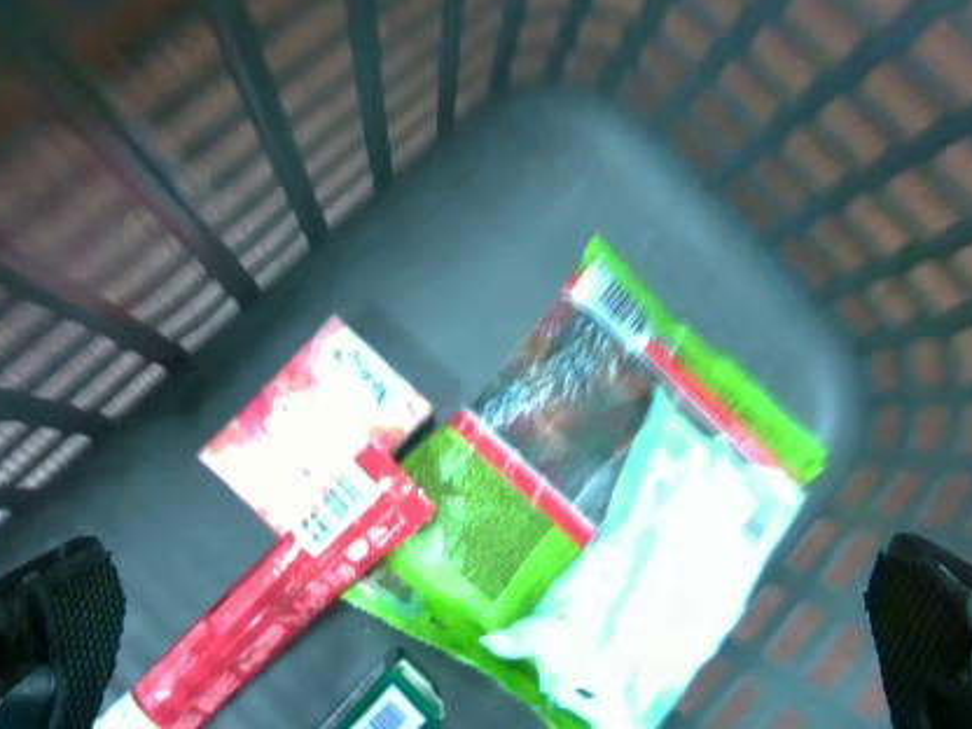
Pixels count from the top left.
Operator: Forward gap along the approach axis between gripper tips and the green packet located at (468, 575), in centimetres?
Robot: 15.2 cm more.
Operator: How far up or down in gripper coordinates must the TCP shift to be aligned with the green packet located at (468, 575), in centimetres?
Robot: Go 15.4 cm down.
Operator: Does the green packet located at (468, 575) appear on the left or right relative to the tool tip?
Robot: It's left for the green packet located at (468, 575).
